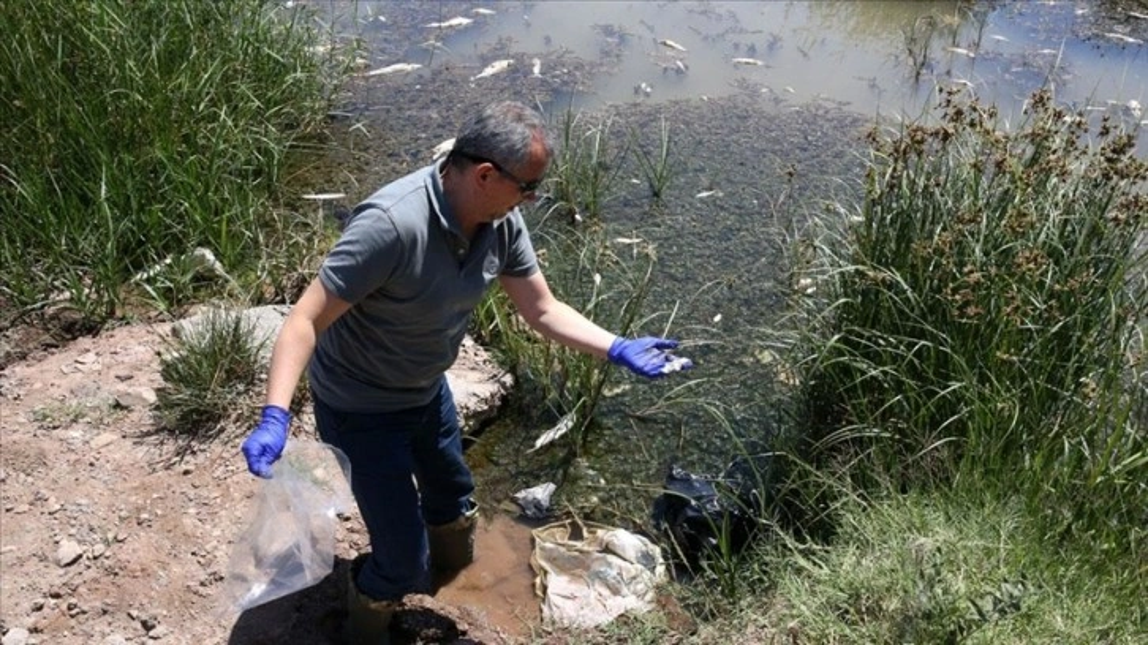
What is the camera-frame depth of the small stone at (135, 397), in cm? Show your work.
Edges: (115, 399), (155, 394)
Real span across the view ≈ 15.4 cm
Span in the image = √((155 − 115)² + (399 − 394)²) = 40 px
Focal length ≈ 1060 px
Depth = focal length × real span / span in the image = 1060 × 15.4 / 40 = 408.1 cm
